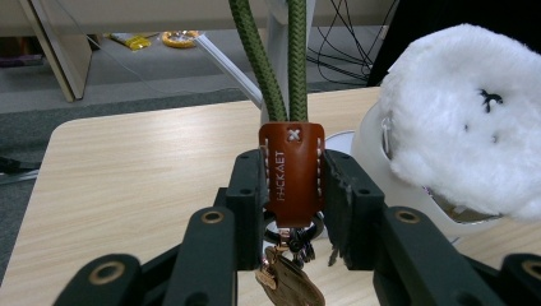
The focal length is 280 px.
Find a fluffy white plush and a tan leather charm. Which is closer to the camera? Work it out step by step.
Fluffy white plush: at (466, 133), depth ≈ 19.6 cm
Tan leather charm: at (291, 140), depth ≈ 9.6 cm
Depths: 9.6 < 19.6
Closer: tan leather charm
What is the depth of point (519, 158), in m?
0.198
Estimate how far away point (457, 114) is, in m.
0.194
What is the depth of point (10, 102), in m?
1.287
